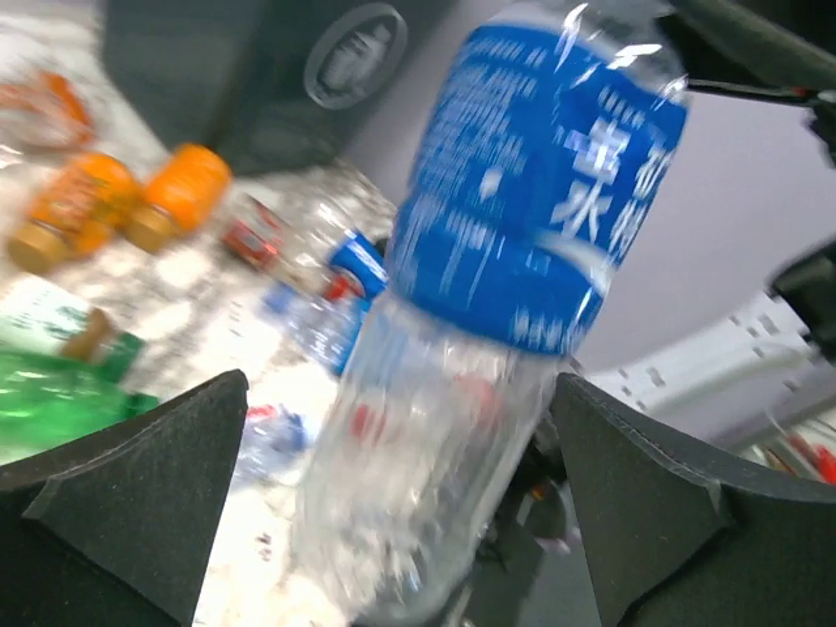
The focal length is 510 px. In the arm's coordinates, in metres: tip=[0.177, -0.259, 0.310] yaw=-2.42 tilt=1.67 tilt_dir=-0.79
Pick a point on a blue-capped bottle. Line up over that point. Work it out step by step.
Blue-capped bottle: pixel (555, 127)
Where the gripper would land: (399, 384)
Gap right in the image ≈ -0.003 m
Gap up in the image ≈ 0.028 m
Image right, in the arm's axes = (cos(yaw), sin(yaw)) = (cos(-2.42), sin(-2.42)) = (-0.751, -0.661)
Image up, in the arm's axes = (-sin(yaw), cos(yaw)) = (0.661, -0.751)
Move = gap right * image right + gap up * image up = -0.003 * (-0.751, -0.661) + 0.028 * (0.661, -0.751) = (0.021, -0.019) m
Target = tip + move = (0.177, -0.259) + (0.021, -0.019) = (0.198, -0.278) m
Distance to move = sqrt(0.021^2 + (-0.019)^2) = 0.028 m
Lined up before moving (within 0.02 m)? 0.028 >= 0.02, so no
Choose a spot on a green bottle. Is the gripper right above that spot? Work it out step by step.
Green bottle: pixel (56, 399)
Where the gripper would land: (399, 384)
Gap right in the image ≈ -0.111 m
Gap up in the image ≈ 0.107 m, ignoring height (the point only appears below the landing spot because of the viewpoint)
Image right, in the arm's axes = (cos(yaw), sin(yaw)) = (cos(-2.42), sin(-2.42)) = (-0.751, -0.661)
Image up, in the arm's axes = (-sin(yaw), cos(yaw)) = (0.661, -0.751)
Move = gap right * image right + gap up * image up = -0.111 * (-0.751, -0.661) + 0.107 * (0.661, -0.751) = (0.154, -0.007) m
Target = tip + move = (0.177, -0.259) + (0.154, -0.007) = (0.331, -0.266) m
Distance to move = sqrt(0.154^2 + (-0.007)^2) = 0.154 m
Lined up (within 0.02 m)? 0.154 >= 0.02, so no
